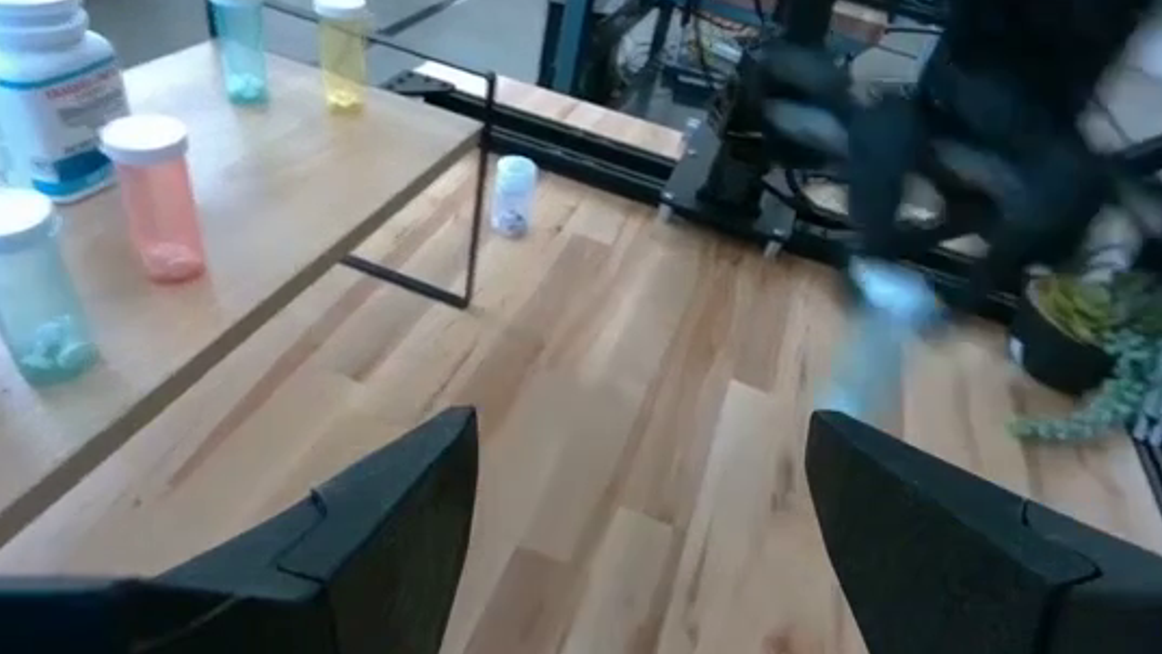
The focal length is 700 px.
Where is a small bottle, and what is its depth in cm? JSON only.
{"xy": [143, 141], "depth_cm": 24.6}
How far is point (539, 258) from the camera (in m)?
0.59
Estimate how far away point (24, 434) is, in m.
0.22
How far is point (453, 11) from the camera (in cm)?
333.7
